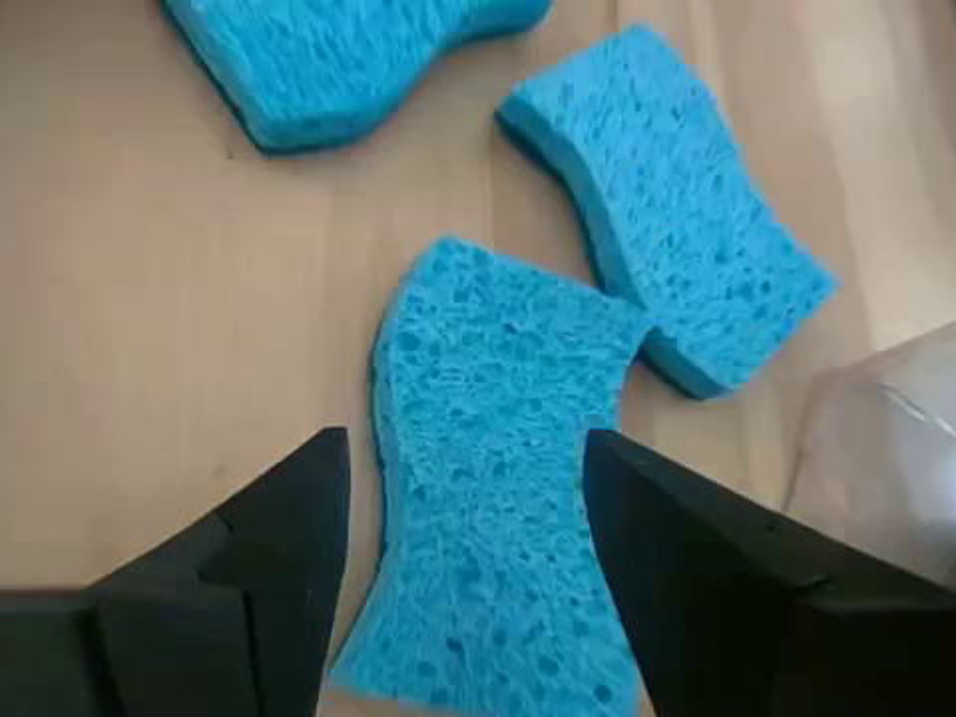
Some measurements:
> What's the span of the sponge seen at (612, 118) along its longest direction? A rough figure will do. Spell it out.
Eleven centimetres
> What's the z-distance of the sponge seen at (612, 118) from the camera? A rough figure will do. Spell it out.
Nineteen centimetres
